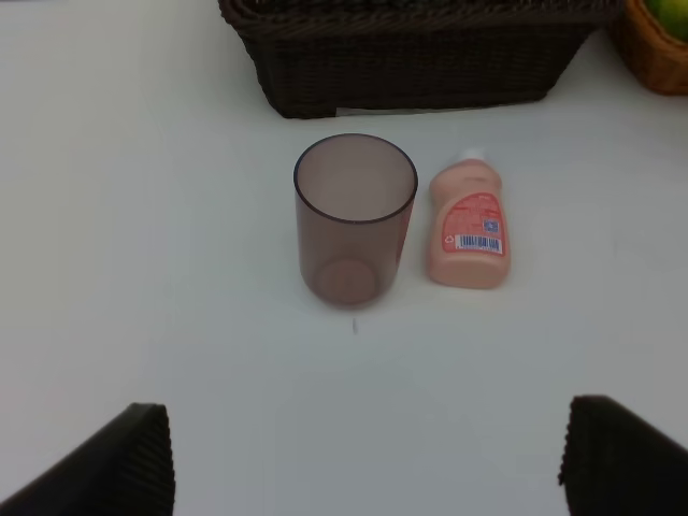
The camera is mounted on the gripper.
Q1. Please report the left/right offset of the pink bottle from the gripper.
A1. 7.5 centimeters right.

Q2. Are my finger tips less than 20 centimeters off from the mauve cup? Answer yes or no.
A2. No.

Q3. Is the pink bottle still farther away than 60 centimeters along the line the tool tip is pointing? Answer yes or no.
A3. No.

